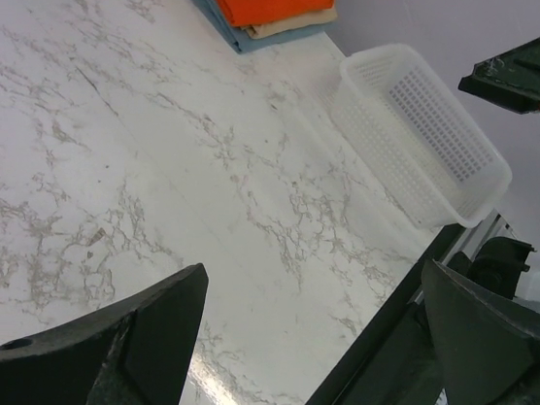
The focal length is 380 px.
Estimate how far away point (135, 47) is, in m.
0.552
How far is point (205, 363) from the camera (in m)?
0.415
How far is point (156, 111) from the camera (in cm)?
52.3
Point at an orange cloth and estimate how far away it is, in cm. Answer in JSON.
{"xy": [245, 8], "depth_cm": 61.4}
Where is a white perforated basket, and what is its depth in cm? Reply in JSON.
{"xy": [411, 130], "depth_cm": 81.3}
